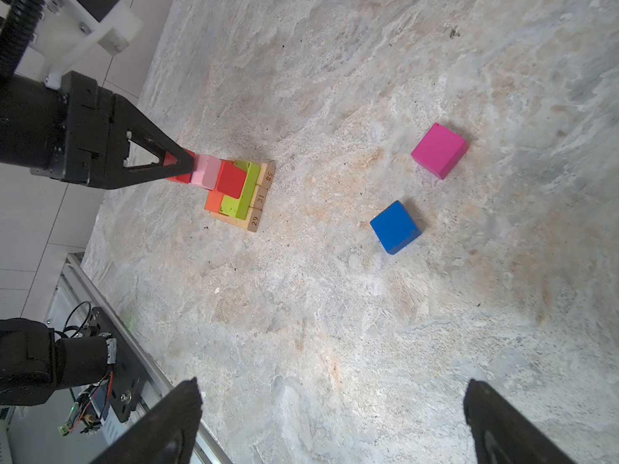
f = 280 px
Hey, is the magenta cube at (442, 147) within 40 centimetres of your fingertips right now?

yep

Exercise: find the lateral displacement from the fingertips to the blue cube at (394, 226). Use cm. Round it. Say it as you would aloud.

right: five centimetres

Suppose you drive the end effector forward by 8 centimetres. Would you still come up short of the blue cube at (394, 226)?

yep

